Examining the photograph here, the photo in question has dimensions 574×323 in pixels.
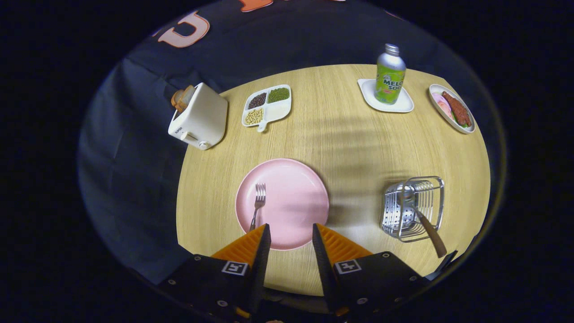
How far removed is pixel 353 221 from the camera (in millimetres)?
247

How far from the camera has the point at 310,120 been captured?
13.36 inches

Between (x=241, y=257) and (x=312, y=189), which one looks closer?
(x=241, y=257)

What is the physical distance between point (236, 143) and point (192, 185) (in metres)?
0.249

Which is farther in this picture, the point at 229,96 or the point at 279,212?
the point at 229,96

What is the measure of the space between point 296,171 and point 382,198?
0.188 meters

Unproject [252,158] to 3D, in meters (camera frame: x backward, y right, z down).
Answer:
(-0.369, -0.100, -0.026)

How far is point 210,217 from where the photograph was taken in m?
0.371

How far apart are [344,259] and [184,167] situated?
2.055 ft

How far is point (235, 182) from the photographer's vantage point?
0.369 m

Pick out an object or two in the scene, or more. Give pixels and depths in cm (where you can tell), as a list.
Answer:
- wire cutlery holder (413, 203)
- green soda bottle (390, 77): 18.2 cm
- pink plate (291, 198): 29.7 cm
- white toaster (199, 117): 32.2 cm
- metal fork (258, 202): 31.4 cm

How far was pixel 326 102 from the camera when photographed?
0.340 meters

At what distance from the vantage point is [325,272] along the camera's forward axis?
0.067 metres

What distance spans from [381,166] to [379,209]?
9.8 cm

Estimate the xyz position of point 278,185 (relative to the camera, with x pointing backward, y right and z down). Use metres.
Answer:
(-0.313, -0.026, 0.044)

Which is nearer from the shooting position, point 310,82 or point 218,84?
point 310,82

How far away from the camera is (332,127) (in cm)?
31.5

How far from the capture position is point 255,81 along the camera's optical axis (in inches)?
19.39
